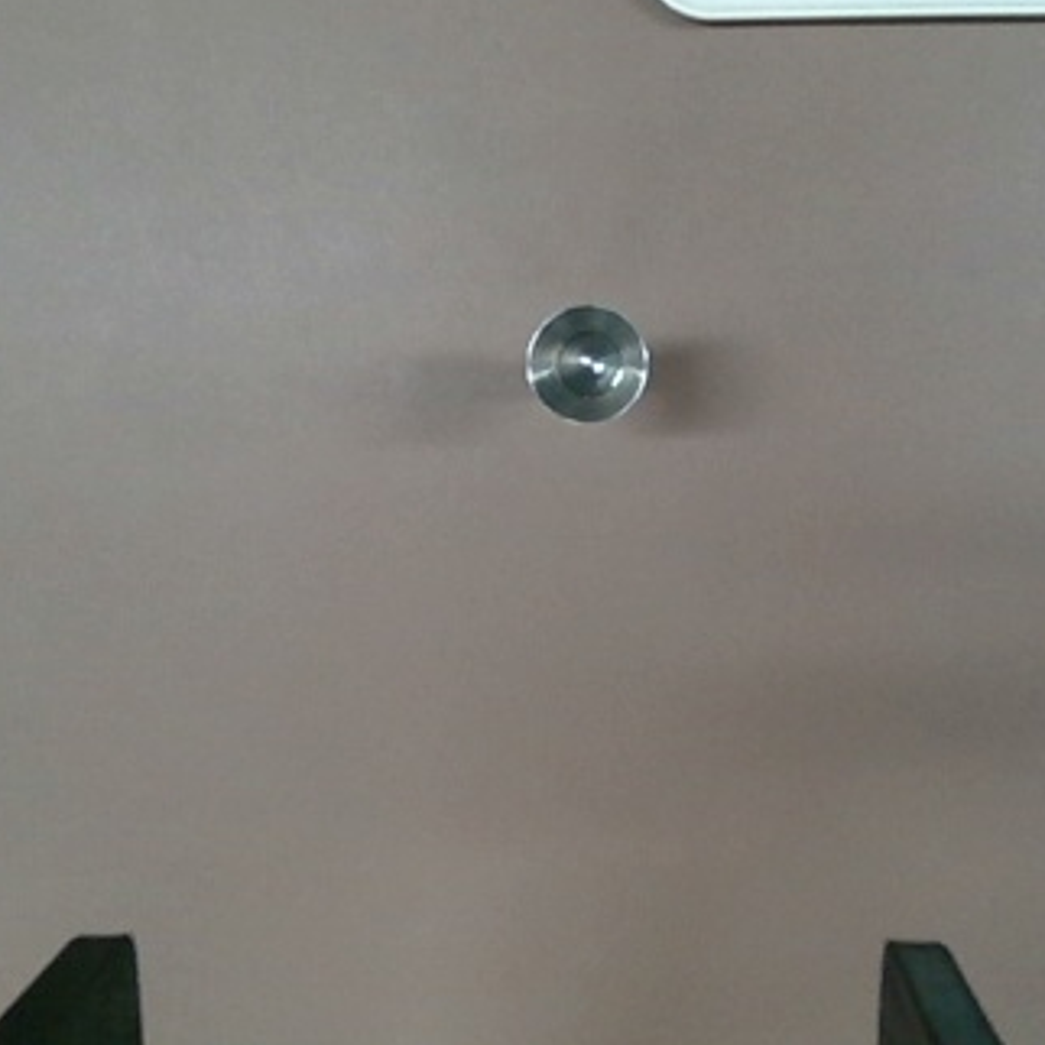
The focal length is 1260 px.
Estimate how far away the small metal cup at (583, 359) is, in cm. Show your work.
Real size ≈ 5.8 cm
Edge pixels: (546, 322), (631, 407)
Apparent size = sqrt((631 - 546)^2 + (407 - 322)^2) = 120 px
Depth = focal length * real size / apparent size = 1260 * 5.8 / 120 = 60.9 cm
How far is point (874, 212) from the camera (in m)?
0.600
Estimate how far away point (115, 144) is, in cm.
60.1
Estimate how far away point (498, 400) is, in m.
0.616
